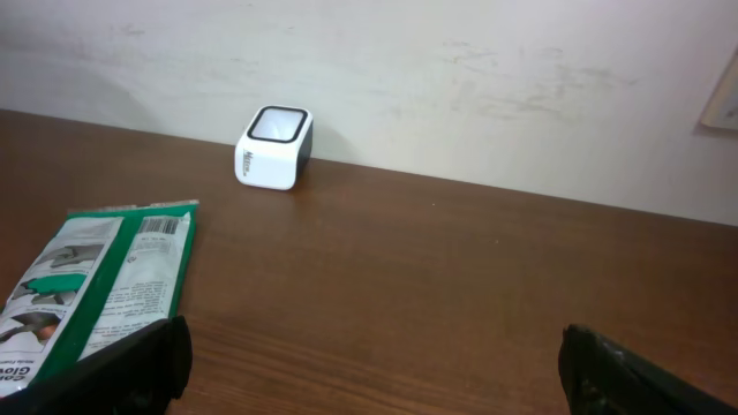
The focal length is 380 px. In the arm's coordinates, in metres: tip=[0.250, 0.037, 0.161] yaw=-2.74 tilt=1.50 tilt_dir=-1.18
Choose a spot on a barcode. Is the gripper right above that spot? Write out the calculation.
Barcode: pixel (163, 225)
Spot straight below the gripper: below the picture
Error right in the picture ≈ -0.211 m
Error up in the picture ≈ 0.278 m
Picture right, in the arm's axes = (cos(yaw), sin(yaw)) = (cos(-2.74), sin(-2.74)) = (-0.920, -0.391)
Picture up, in the arm's axes = (-sin(yaw), cos(yaw)) = (0.391, -0.920)
Move = error right × picture right + error up × picture up = -0.211 × (-0.920, -0.391) + 0.278 × (0.391, -0.920) = (0.303, -0.173) m
New position = tip + move = (0.250, 0.037) + (0.303, -0.173) = (0.553, -0.136) m
Length of the move = √(0.303² + (-0.173)²) = 0.349 m
Lined up (within 0.02 m)? 0.349 ≥ 0.02, so no
